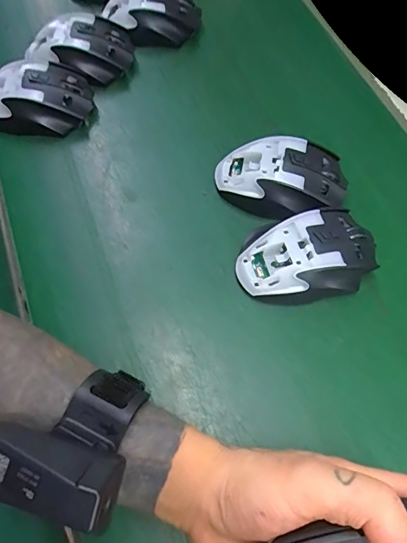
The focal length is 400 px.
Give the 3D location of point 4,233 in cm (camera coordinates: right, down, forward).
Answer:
(-18.2, -3.5, 35.6)

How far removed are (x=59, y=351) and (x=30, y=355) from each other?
0.02 meters

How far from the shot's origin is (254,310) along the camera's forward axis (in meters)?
0.33

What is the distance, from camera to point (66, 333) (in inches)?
12.26

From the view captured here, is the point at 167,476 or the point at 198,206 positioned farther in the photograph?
the point at 198,206

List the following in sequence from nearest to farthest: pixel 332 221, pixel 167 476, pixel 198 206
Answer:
1. pixel 167 476
2. pixel 332 221
3. pixel 198 206

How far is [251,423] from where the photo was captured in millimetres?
293

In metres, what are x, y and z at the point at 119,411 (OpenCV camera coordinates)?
(-0.046, 0.077, 0.216)

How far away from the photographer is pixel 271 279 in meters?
0.32

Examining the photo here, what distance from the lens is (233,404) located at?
11.72 inches

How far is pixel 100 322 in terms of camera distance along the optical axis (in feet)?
1.03

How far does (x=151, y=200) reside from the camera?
0.37 m

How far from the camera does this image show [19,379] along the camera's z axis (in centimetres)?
22.1

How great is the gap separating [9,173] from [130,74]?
174 millimetres

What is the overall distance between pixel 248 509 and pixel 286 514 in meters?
0.02

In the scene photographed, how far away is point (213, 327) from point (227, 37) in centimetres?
35.6

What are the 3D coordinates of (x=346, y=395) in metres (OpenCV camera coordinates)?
(0.108, 0.093, 0.301)

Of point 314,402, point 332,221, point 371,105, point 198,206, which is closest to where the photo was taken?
point 314,402

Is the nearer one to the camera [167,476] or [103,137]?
[167,476]

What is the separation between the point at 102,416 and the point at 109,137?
0.29 metres

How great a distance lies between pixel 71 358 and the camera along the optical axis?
0.25 meters

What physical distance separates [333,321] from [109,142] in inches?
10.76
